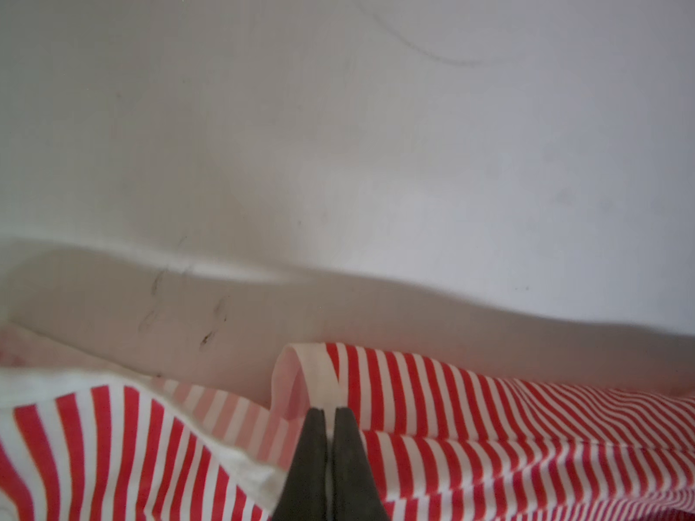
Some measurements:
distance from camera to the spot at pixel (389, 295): 14.6 cm.
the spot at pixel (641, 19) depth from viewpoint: 14.5 cm.
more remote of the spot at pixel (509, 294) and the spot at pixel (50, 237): The spot at pixel (509, 294).
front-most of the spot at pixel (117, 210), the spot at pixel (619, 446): The spot at pixel (117, 210).
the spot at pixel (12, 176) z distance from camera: 9.5 cm.
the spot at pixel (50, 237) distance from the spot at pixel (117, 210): 2.6 cm.
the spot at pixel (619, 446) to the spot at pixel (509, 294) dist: 9.3 cm.
